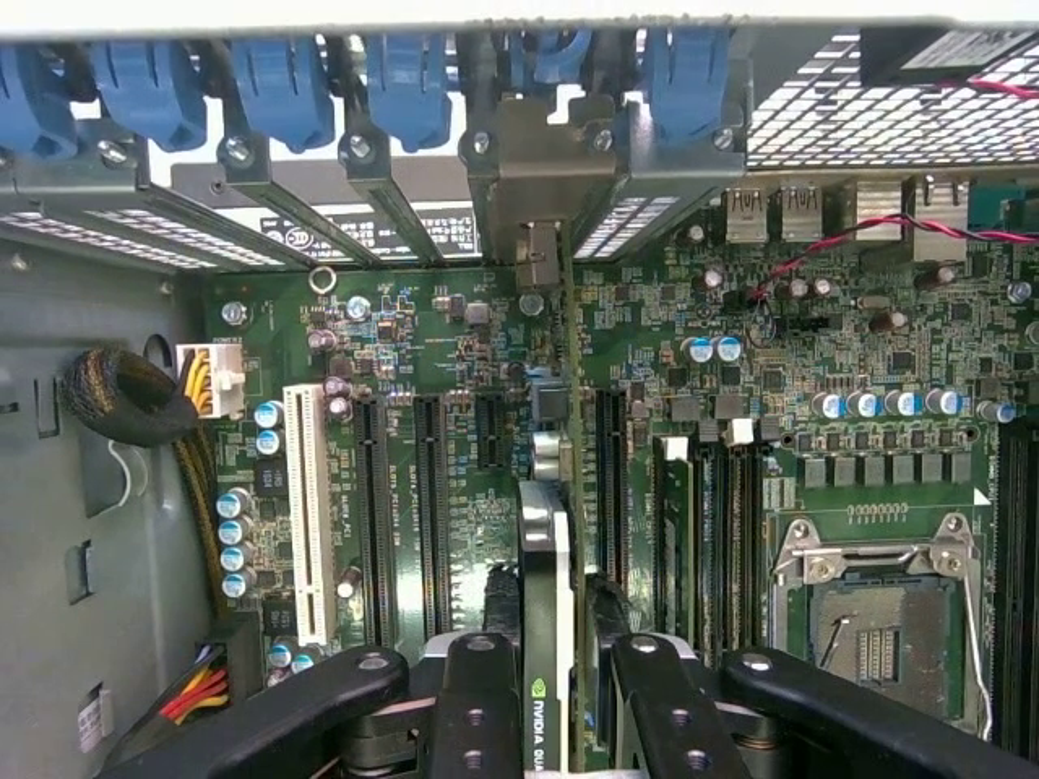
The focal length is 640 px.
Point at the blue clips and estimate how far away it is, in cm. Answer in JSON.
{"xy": [408, 83], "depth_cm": 9.2}
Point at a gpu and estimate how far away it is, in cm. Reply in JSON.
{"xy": [547, 617], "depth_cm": 14.9}
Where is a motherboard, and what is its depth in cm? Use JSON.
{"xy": [780, 374], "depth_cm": 22.1}
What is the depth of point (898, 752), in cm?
7.6
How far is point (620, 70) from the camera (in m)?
0.101
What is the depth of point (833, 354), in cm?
22.1
